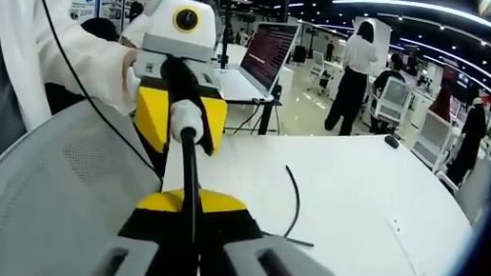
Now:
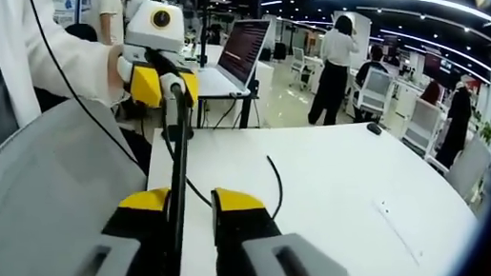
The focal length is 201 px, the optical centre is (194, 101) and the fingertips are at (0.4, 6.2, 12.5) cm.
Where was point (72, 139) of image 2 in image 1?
[85, 143]
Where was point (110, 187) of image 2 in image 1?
[123, 192]
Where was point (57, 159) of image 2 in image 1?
[68, 163]
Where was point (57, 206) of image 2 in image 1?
[66, 212]
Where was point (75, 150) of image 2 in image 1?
[88, 154]
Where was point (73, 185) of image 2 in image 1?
[85, 189]
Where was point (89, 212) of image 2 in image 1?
[100, 218]
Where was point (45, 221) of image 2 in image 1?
[53, 227]
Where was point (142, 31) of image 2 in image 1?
[162, 35]
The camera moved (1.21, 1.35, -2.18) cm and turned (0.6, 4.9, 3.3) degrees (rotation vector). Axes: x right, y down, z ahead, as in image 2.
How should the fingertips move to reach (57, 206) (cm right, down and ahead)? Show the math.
Same point in image 1: (66, 212)
Lens distortion: too large to triangulate
Depth: about 19.1 cm
Right of the camera: about -18.0 cm
Down from the camera: about 13.8 cm
From the fingertips = (right, down, depth) - fingertips = (-18.0, 13.8, 19.1) - (0.4, 6.2, 12.5) = (-18.4, 7.6, 6.6) cm
Between the fingers? no
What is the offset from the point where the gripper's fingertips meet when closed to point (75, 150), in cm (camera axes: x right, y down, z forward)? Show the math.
Same point in image 1: (88, 154)
Lens distortion: significant, but it mostly cancels in the depth
With the camera's turn undone = (88, 154) rotated by (-0.6, -4.9, -3.3) degrees = (68, 166)
Parallax in y = 166 - 150 = 16 px
Pixels from centre = 166 - 101 = 65 px
Depth = (focal length * move down - pixels from centre * move ahead) / parallax = (201 * 1.35 - 65 * (-2.18)) / 16 = (271.35 - (-141.7)) / 16 = 413.05 / 16 = 25.8 cm
Right of the camera: about -17.9 cm
Down from the camera: about 7.5 cm
From the fingertips = (right, down, depth) - fingertips = (-17.9, 7.5, 25.8) - (0.4, 6.2, 12.5) = (-18.3, 1.3, 13.3) cm
Between the fingers? no
